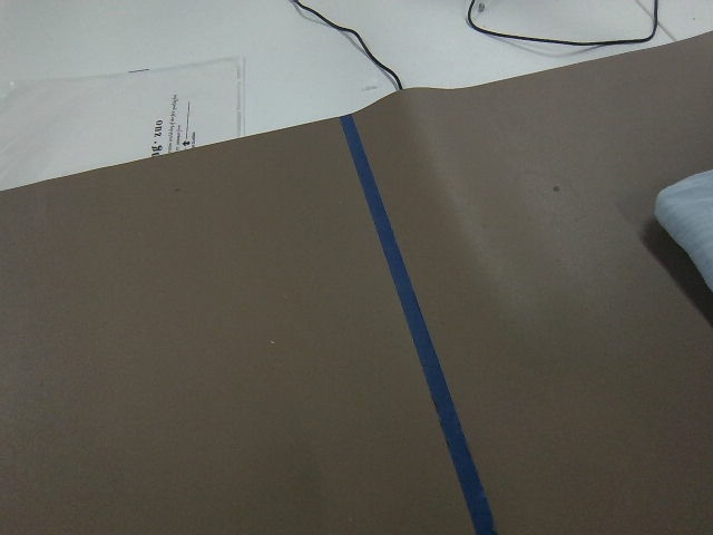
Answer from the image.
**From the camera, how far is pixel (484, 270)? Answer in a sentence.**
The distance from the camera to pixel (484, 270) is 32cm.

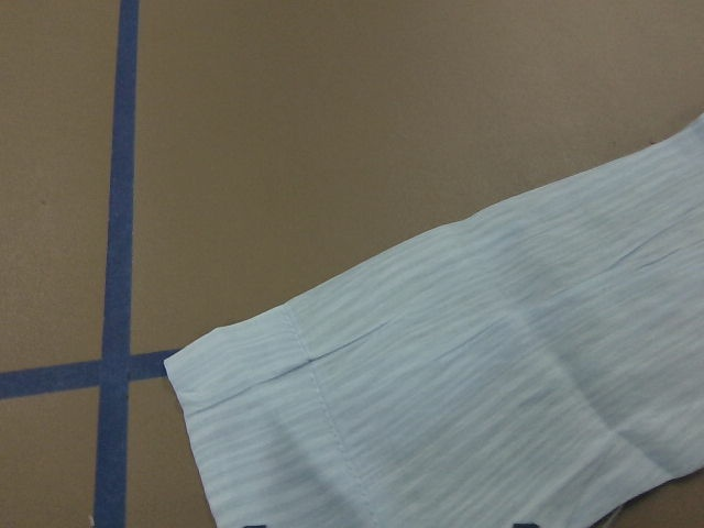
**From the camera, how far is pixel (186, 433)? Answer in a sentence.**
The distance from the camera to pixel (186, 433) is 18cm.

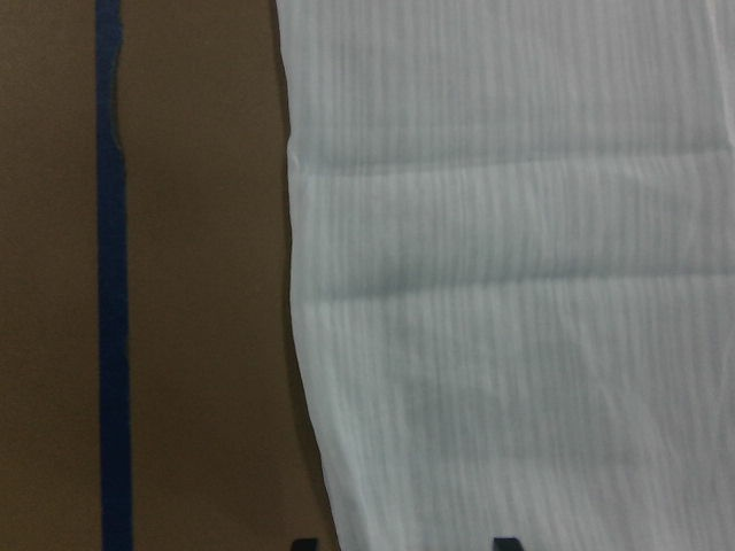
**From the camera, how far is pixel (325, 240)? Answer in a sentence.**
The distance from the camera to pixel (325, 240) is 18cm.

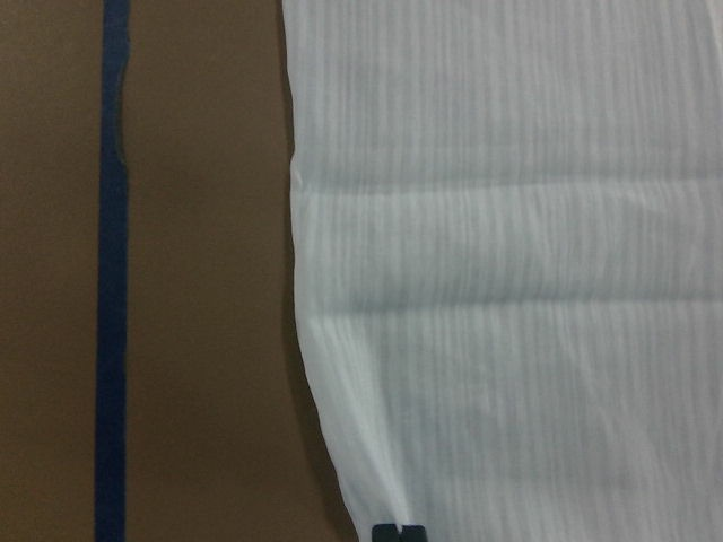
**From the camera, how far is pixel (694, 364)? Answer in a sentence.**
The distance from the camera to pixel (694, 364) is 18cm.

